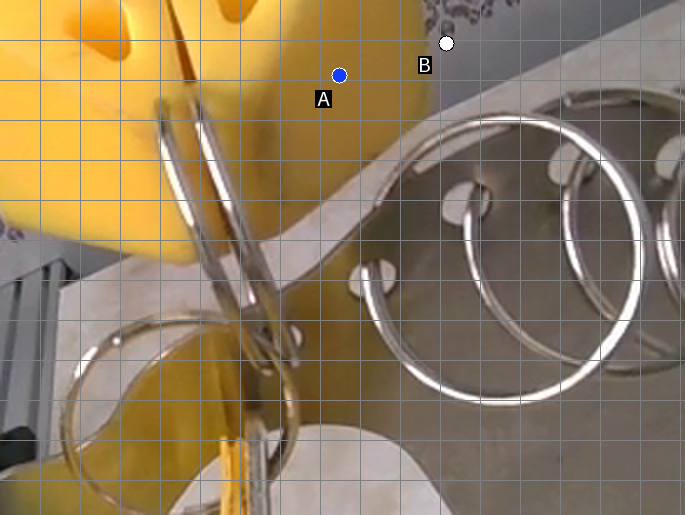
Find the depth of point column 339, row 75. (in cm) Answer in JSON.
{"value_cm": 8.2}

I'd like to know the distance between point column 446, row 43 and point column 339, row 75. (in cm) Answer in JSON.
{"value_cm": 73.3}

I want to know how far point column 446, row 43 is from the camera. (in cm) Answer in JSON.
{"value_cm": 79.0}

